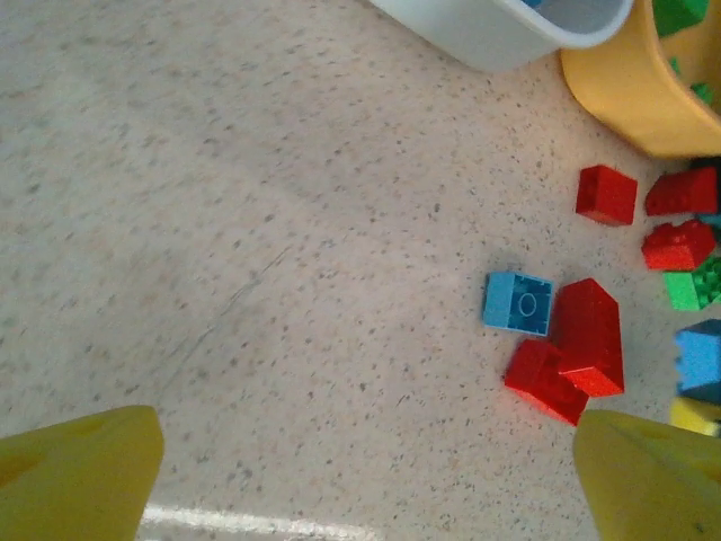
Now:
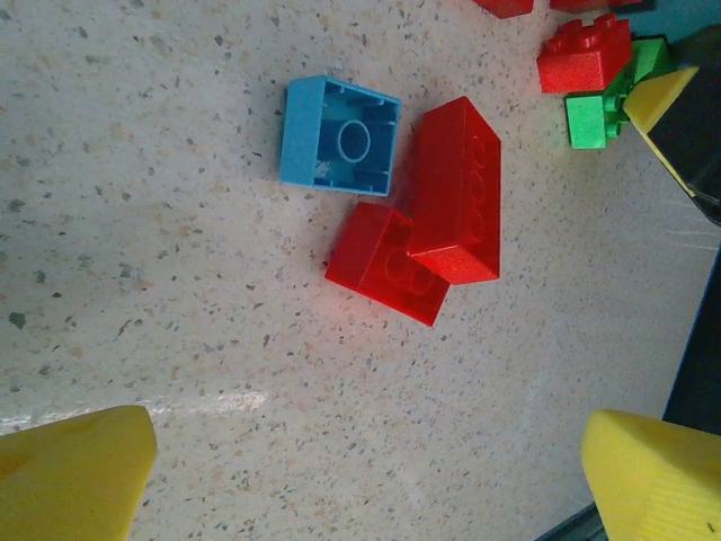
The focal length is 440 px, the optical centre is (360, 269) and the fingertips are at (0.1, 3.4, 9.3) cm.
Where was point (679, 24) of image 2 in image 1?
out of view
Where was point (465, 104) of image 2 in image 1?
[591, 281]
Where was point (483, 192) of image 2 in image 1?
[608, 336]
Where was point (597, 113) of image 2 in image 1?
[690, 285]
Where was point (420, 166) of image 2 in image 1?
[564, 318]
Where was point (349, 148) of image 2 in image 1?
[525, 308]
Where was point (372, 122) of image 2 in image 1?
[537, 294]
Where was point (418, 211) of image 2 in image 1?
[565, 346]
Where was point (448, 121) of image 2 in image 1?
[581, 291]
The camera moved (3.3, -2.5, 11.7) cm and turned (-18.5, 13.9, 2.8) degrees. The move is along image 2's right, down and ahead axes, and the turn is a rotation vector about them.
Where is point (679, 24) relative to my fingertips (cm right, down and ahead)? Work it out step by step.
Match in image 1: out of view, so can't triangulate
Depth ≈ 22.4 cm
Right of the camera ≈ 16.5 cm
Down from the camera ≈ -12.7 cm
From the fingertips = (right, down, depth) − fingertips = (16.5, -12.7, 22.4) − (0.1, 3.4, 9.3) = (16.4, -16.1, 13.1) cm
Would the fingertips close on that exact spot? no
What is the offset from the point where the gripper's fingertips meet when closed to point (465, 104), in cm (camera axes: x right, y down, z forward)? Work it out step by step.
Match in image 1: (591, 281)
Lens distortion: small, but the parallax is too slight for a reliable depth
Depth ≈ 16.4 cm
Right of the camera = (x − centre x) × depth ÷ focal length = (465 − 360) × 16.4 ÷ 440 = 3.9 cm
Down from the camera = (y − centre y) × depth ÷ focal length = (104 − 269) × 16.4 ÷ 440 = -6.1 cm
From the fingertips = (right, down, depth) − fingertips = (3.9, -6.1, 16.4) − (0.1, 3.4, 9.3) = (3.8, -9.5, 7.1) cm
Would the fingertips close on that exact spot? no
